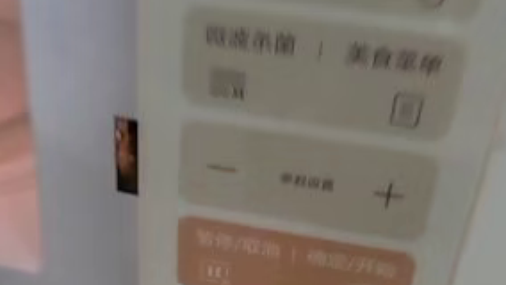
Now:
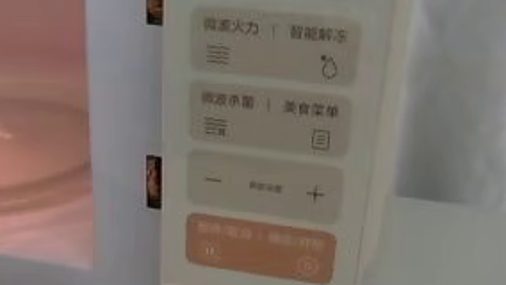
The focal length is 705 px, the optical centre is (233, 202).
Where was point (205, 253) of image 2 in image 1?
[207, 275]
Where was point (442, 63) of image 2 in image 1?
out of view
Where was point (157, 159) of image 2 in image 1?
[132, 123]
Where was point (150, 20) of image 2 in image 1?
out of view
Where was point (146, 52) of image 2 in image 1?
out of view
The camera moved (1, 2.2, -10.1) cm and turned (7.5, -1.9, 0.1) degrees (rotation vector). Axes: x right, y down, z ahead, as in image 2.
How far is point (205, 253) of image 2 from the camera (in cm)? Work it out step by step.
Same point in image 1: (207, 275)
Lens distortion: small
Corrected for the turn = (207, 275) rotated by (-7.5, 1.9, -0.1) degrees = (230, 370)
Parallax in y = 370 - 253 = 117 px
Pixels from centre = 370 - 202 = 168 px
Depth = (focal length * move down - pixels from centre * move ahead) / parallax = (705 * 2.2 - 168 * (-10.1)) / 117 = (1551 - (-1696.8)) / 117 = 3247.8 / 117 = 27.8 cm
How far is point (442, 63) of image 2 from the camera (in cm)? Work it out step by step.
Same point in image 1: out of view, so can't triangulate
Estimated depth ~ 58.7 cm
